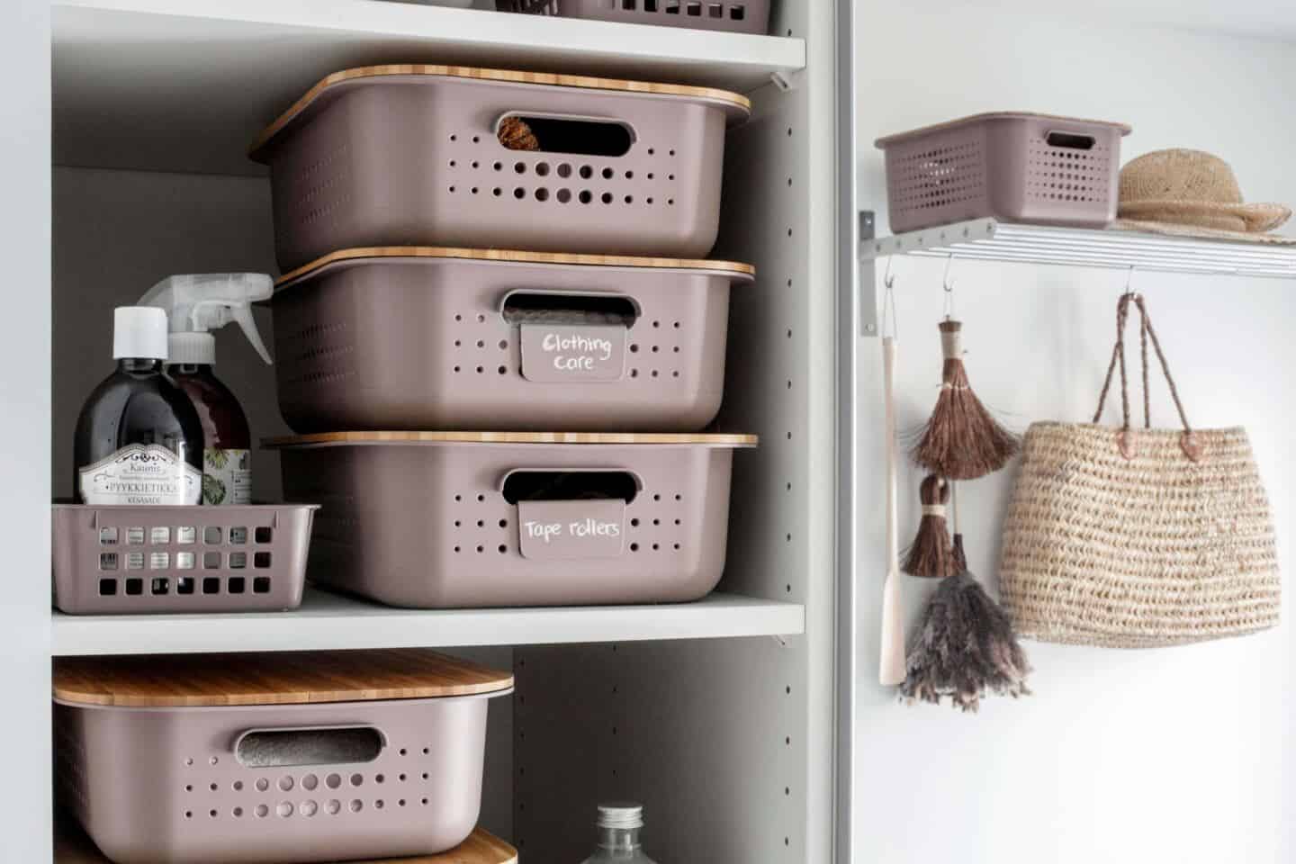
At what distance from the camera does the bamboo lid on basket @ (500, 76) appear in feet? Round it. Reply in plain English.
In this image, the depth of the bamboo lid on basket @ (500, 76) is roughly 5 feet.
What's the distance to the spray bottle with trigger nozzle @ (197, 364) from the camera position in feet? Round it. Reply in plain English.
The camera sees the spray bottle with trigger nozzle @ (197, 364) at a depth of 5 feet.
